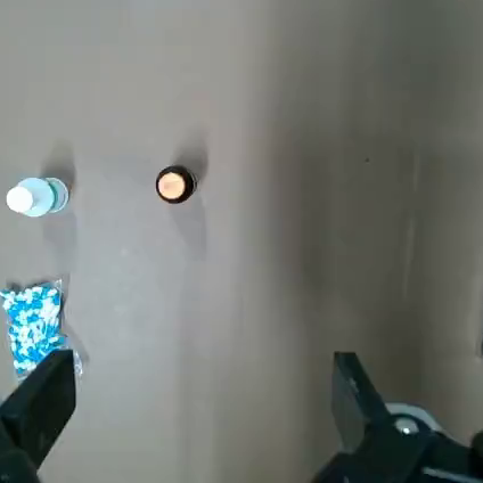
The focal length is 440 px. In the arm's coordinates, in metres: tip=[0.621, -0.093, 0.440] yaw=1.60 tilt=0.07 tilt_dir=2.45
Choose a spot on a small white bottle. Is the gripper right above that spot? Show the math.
Small white bottle: at (37, 197)
Where the gripper would land: (213, 230)
Error right in the picture: about -0.201 m
Error up in the picture: about 0.047 m
Picture right, in the arm's axes = (cos(yaw), sin(yaw)) = (cos(1.60), sin(1.60)) = (-0.029, 1.000)
Picture up, in the arm's axes = (-sin(yaw), cos(yaw)) = (-1.000, -0.029)
Move = error right * picture right + error up * picture up = -0.201 * (-0.029, 1.000) + 0.047 * (-1.000, -0.029) = (-0.041, -0.202) m
Goal = tip + move = (0.621, -0.093) + (-0.041, -0.202) = (0.580, -0.295) m
Distance to move = sqrt((-0.041)^2 + (-0.202)^2) = 0.206 m
Lined up (within 0.02 m)? 0.206 >= 0.02, so no
